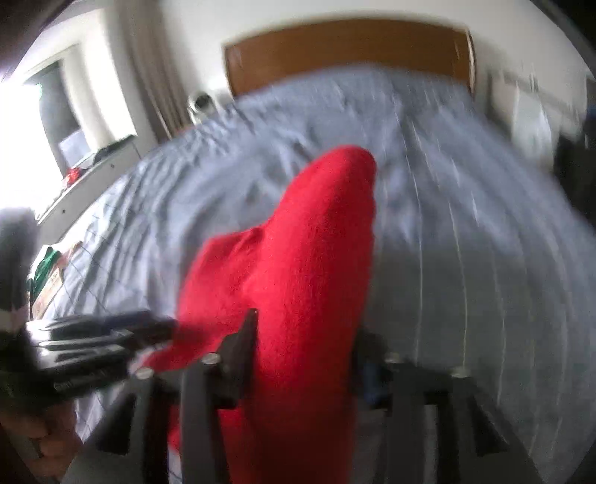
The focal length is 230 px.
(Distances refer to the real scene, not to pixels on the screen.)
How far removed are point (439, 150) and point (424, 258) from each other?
29.0cm

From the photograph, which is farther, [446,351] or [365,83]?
[365,83]

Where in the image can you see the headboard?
(346, 48)

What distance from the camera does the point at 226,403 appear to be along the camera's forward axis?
6.7 centimetres

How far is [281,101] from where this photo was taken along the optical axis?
83.4 centimetres

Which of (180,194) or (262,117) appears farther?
(262,117)

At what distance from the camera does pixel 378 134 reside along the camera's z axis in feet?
1.397

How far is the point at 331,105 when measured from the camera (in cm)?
68.4

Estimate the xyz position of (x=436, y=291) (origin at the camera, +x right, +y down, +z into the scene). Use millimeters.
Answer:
(119, 29, 176)

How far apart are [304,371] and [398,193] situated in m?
0.256

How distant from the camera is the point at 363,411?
0.415 feet

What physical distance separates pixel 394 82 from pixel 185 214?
1.031 metres

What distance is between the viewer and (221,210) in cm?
31.8

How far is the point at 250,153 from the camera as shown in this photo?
0.458 m

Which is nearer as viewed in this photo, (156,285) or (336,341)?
(336,341)

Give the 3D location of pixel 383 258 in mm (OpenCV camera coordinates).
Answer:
(79, 1, 209)

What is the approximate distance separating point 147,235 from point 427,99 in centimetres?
105.8

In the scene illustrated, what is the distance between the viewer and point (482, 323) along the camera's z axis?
14.6cm
